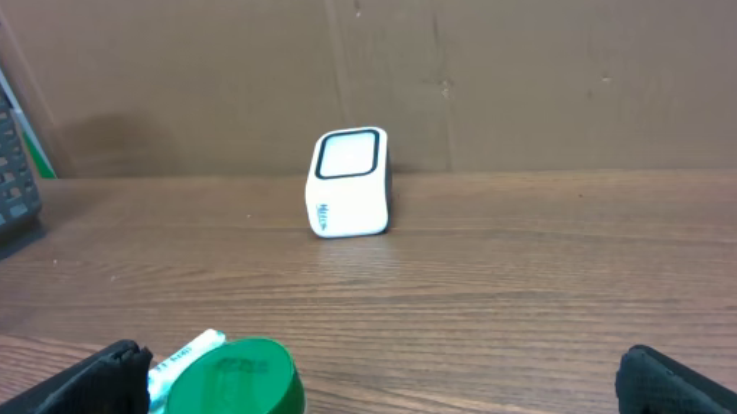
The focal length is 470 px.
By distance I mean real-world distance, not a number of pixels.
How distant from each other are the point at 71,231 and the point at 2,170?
0.378 ft

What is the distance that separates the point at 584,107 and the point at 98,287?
591 mm

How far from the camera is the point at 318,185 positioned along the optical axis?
0.52m

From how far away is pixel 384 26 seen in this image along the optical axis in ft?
1.93

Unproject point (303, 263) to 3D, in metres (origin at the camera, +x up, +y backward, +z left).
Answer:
(-0.059, -0.496, 0.067)

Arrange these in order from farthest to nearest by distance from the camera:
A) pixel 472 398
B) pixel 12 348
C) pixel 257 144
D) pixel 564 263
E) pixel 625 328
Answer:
pixel 257 144, pixel 12 348, pixel 564 263, pixel 625 328, pixel 472 398

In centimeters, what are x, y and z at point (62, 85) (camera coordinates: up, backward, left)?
(22.1, -87.2, 55.4)

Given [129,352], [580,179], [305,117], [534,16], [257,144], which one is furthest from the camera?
[257,144]

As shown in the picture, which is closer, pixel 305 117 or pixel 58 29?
pixel 305 117

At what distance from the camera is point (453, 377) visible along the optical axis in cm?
32.6

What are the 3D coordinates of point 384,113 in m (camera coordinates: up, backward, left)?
(0.130, -0.645, -0.023)

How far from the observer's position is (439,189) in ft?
1.97

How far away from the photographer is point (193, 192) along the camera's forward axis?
74.1 centimetres

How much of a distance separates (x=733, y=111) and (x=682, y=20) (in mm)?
119

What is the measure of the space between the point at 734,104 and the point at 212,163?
74.8cm

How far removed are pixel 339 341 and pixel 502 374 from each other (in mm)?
130

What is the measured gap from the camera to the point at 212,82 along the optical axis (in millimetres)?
734

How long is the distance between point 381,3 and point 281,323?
0.40m

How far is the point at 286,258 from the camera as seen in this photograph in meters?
0.51

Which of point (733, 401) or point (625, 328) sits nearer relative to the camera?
point (733, 401)

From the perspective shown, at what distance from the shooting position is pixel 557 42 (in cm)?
52.2

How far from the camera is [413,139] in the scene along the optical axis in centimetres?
64.7

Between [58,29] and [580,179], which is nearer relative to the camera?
[580,179]
